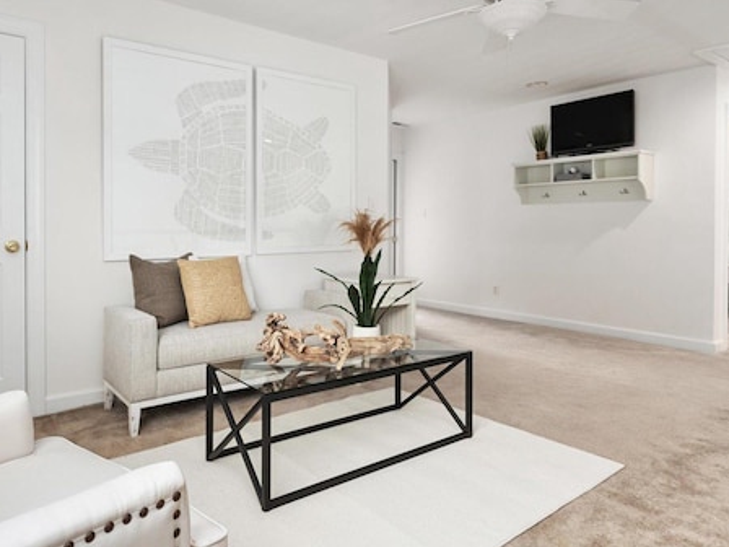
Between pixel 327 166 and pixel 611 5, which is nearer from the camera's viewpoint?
pixel 611 5

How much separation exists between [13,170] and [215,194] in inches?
47.6

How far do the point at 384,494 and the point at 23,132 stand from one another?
265cm

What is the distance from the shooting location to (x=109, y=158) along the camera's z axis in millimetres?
3188

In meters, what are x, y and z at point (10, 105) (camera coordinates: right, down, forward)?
(-1.93, -0.92, 2.84)

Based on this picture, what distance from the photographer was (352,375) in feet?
7.49

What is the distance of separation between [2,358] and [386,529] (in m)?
2.30

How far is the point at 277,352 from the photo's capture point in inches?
93.9

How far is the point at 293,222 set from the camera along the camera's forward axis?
414cm

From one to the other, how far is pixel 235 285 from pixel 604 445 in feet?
7.03

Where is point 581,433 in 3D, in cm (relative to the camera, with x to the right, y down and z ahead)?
(110, 82, 297)

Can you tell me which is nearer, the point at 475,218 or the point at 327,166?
the point at 327,166

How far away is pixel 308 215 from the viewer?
4.24 metres

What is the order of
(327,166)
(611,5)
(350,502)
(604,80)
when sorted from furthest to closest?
(604,80), (327,166), (611,5), (350,502)

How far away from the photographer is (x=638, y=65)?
5048 millimetres

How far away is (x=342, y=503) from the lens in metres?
2.08

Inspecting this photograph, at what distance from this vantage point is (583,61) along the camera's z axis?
485cm

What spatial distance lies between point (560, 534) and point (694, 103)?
180 inches

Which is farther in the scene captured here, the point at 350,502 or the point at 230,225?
the point at 230,225

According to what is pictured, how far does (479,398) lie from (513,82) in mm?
3340

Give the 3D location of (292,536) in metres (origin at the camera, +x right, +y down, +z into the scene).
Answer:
(-0.25, 0.88, 1.85)

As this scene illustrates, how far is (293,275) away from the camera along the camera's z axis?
164 inches

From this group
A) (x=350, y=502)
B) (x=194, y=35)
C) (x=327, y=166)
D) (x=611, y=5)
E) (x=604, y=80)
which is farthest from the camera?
(x=604, y=80)
